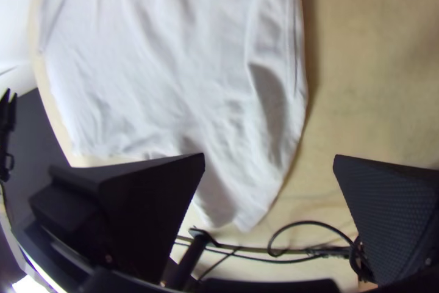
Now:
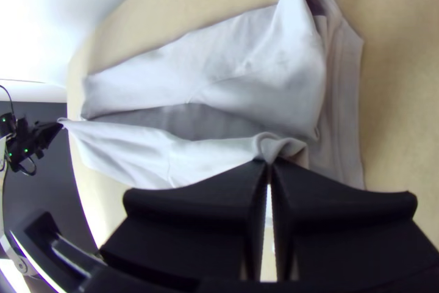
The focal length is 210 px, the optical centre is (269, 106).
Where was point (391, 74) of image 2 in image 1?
out of view
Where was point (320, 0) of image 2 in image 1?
out of view
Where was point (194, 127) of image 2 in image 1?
out of view
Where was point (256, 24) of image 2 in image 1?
out of view
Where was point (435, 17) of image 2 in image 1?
out of view
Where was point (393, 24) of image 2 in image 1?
out of view
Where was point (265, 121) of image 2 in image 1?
out of view
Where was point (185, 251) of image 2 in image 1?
on the gripper
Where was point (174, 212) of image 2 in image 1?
on the gripper
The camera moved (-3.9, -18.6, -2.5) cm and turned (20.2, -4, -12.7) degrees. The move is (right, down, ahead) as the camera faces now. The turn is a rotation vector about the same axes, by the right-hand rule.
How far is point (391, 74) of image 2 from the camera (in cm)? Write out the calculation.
In image 1: out of view, so can't triangulate
Depth ≈ 16.9 cm
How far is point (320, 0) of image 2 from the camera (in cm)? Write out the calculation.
In image 1: out of view, so can't triangulate
Depth ≈ 17.9 cm
